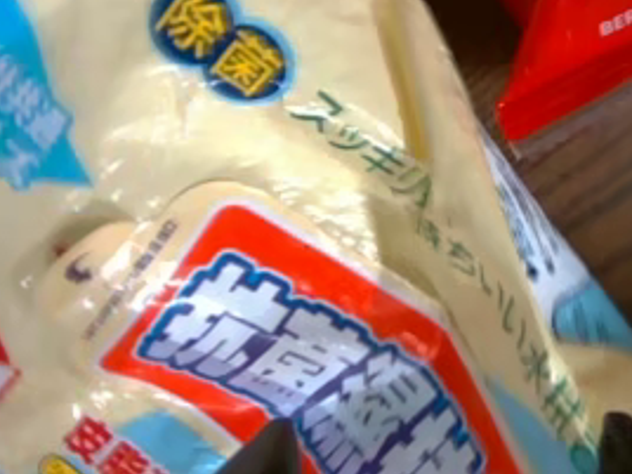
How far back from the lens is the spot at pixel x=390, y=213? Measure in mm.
Depth: 112mm.
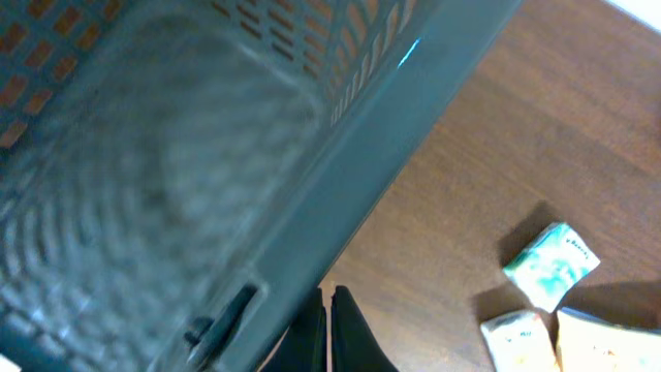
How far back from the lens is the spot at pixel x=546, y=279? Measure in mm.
Depth: 325mm.
